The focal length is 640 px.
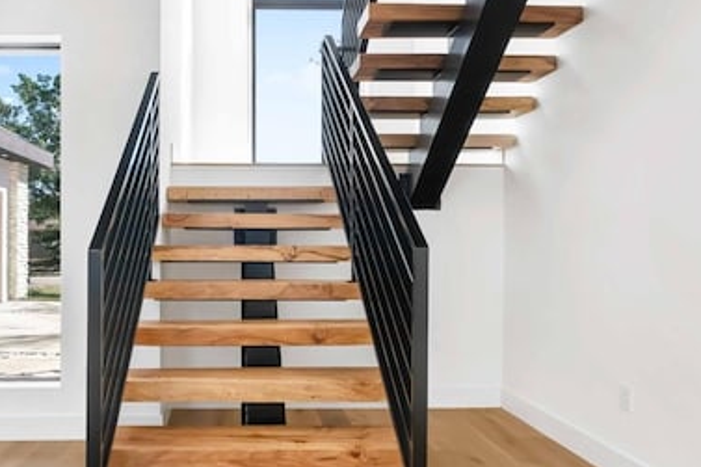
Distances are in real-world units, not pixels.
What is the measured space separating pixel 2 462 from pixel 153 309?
3.66 ft

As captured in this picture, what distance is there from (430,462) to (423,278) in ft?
5.14

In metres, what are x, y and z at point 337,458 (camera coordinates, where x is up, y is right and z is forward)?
(-0.82, -0.05, 2.34)

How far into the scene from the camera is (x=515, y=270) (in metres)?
4.39

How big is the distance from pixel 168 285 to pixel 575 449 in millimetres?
2304

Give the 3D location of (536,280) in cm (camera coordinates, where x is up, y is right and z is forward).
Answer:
(-29, 111, 411)

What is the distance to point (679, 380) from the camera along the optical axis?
2.84 m

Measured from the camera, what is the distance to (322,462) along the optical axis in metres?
2.33

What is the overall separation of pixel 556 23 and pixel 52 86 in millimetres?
2871

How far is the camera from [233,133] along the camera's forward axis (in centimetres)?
632

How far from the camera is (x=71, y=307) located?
3.55 metres

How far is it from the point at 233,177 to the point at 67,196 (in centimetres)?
103

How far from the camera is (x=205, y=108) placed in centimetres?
626

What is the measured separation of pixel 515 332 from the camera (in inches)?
172

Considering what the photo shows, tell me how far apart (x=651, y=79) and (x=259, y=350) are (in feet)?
6.93

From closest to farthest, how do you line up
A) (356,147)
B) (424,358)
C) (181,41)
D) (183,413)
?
(424,358) < (356,147) < (183,413) < (181,41)

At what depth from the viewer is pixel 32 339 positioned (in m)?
3.71

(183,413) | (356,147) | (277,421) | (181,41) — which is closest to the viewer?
(277,421)

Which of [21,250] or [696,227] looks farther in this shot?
[21,250]

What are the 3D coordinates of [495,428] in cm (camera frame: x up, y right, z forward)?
(-117, 85, 398)

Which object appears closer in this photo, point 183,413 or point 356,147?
point 356,147

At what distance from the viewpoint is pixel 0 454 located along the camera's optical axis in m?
3.18

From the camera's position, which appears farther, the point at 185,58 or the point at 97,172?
the point at 185,58
